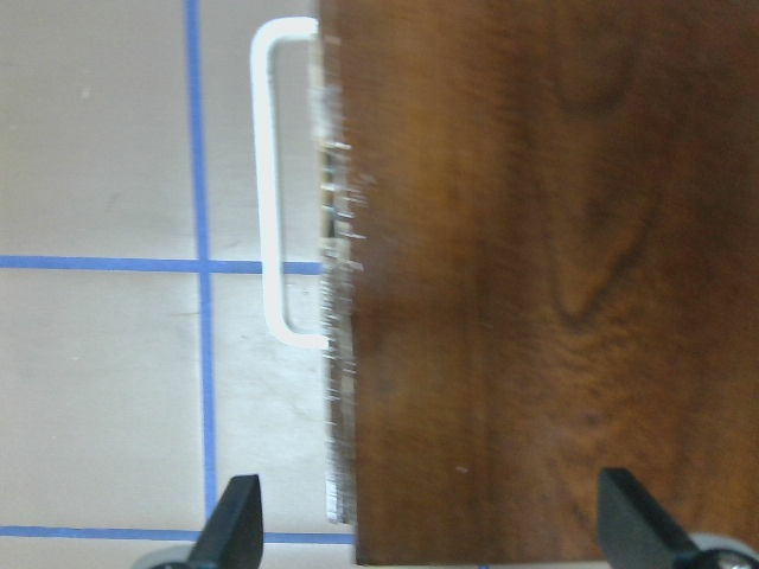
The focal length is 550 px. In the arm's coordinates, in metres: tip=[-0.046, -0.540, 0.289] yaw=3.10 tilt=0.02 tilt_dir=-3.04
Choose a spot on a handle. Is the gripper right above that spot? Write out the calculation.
Handle: at (299, 29)
Spot straight below the gripper: (407, 395)
Gap right in the image ≈ -0.067 m
Gap up in the image ≈ 0.224 m
Image right, in the arm's axes = (cos(yaw), sin(yaw)) = (cos(3.10), sin(3.10)) = (-0.999, 0.042)
Image up, in the arm's axes = (-sin(yaw), cos(yaw)) = (-0.042, -0.999)
Move = gap right * image right + gap up * image up = -0.067 * (-0.999, 0.042) + 0.224 * (-0.042, -0.999) = (0.058, -0.227) m
New position = tip + move = (-0.046, -0.540) + (0.058, -0.227) = (0.012, -0.767) m
Distance to move = sqrt(0.058^2 + (-0.227)^2) = 0.234 m
Lined up (within 0.02 m)? 0.234 >= 0.02, so no
